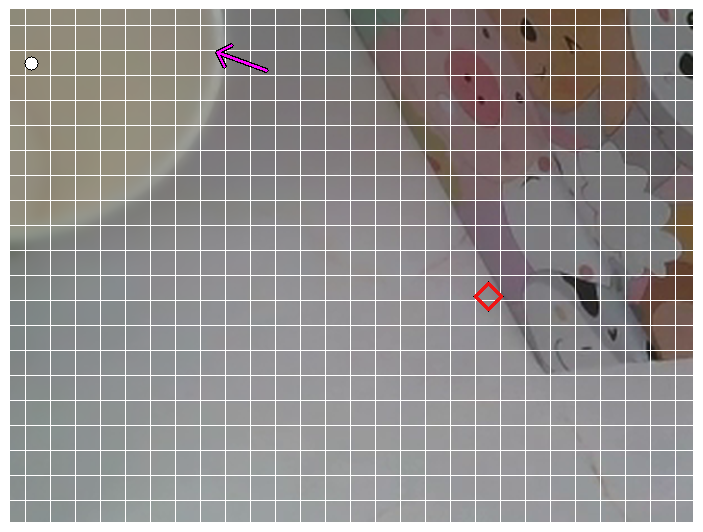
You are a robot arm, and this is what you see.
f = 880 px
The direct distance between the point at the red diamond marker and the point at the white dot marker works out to 176mm.
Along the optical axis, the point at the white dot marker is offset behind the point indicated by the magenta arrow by 68mm.
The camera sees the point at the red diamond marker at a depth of 334mm.
